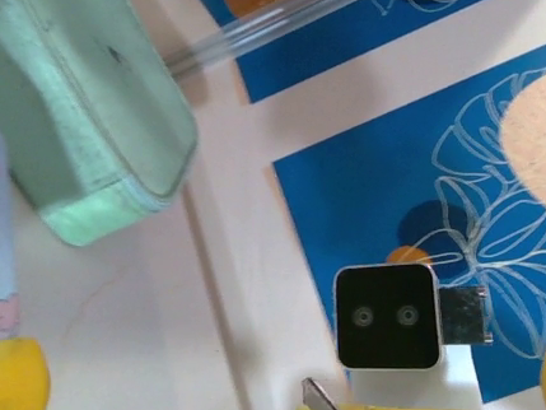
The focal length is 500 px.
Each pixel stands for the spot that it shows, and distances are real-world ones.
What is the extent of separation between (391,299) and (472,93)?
60.9 cm

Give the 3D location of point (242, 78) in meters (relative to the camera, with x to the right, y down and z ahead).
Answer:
(-0.052, -0.217, 0.847)

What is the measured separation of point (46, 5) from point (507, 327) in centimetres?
62.3

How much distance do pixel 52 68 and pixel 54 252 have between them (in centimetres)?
14.9

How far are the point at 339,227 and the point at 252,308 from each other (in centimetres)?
17.4

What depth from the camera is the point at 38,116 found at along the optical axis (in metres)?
0.377

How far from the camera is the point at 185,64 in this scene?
0.857m

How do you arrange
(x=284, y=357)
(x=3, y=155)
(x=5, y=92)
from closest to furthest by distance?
(x=3, y=155) → (x=5, y=92) → (x=284, y=357)

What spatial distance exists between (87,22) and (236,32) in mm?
438

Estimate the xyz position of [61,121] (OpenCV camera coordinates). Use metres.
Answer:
(-0.160, -0.063, 0.378)

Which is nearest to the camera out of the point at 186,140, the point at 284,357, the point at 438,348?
the point at 438,348

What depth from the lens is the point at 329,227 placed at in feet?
2.429

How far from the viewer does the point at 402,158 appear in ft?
2.408

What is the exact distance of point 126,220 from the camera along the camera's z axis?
16.84 inches

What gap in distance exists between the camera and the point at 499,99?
0.713 m

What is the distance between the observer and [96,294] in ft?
1.468

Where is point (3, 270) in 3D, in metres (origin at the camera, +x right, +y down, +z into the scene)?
(-0.135, 0.032, 0.254)

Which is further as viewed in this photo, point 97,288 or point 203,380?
point 203,380

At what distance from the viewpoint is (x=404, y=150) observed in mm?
736

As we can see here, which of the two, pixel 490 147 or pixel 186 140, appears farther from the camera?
pixel 490 147

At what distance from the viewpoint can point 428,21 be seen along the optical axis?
773 millimetres

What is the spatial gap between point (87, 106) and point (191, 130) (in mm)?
203

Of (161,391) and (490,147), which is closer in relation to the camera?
(161,391)
